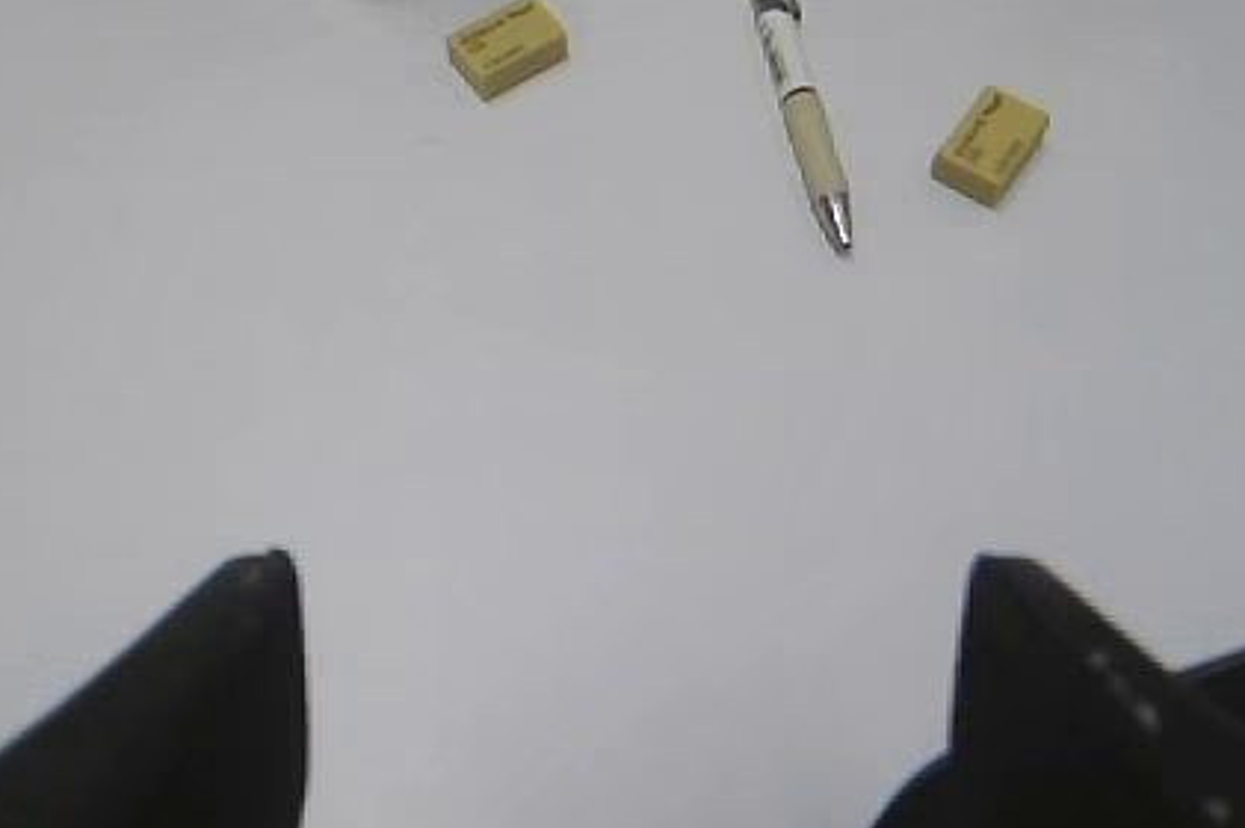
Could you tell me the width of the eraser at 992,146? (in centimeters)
2.2
